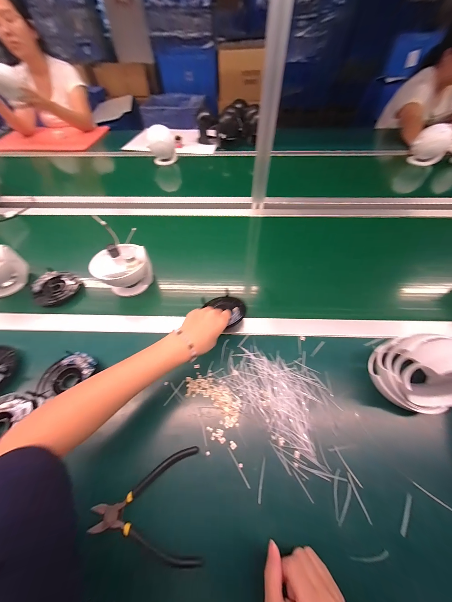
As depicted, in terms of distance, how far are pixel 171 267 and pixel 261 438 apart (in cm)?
57.4

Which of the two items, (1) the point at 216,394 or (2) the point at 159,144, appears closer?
(1) the point at 216,394

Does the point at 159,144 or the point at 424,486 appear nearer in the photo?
the point at 424,486

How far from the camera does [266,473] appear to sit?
0.300 meters

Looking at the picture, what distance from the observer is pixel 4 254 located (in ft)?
1.532

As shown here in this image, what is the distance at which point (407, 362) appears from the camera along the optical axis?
0.314 meters

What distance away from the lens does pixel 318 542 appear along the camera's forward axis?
260 mm

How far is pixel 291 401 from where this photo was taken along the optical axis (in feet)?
1.157

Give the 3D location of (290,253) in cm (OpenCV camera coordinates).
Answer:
(29.8, -22.1, 94.6)

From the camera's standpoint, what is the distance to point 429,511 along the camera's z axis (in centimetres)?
28.2

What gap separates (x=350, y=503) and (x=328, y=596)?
0.338 ft

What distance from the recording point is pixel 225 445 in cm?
32.1

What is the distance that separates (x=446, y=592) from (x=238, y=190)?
1.376 metres

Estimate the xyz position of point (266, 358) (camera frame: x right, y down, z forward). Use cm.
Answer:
(8.0, 11.1, 40.0)

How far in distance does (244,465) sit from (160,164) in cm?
115.9

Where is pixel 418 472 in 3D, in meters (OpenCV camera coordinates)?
(0.284, 0.253, 0.303)

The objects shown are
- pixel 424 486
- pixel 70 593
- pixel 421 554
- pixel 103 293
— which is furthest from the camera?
pixel 103 293

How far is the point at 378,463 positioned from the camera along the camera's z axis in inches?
12.20

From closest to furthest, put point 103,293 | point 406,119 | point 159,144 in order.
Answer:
point 103,293 → point 159,144 → point 406,119

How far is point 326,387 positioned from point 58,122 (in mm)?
2055

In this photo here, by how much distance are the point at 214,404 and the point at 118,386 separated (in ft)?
0.537

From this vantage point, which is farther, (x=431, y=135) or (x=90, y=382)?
(x=431, y=135)

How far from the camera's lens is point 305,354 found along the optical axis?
40.1cm
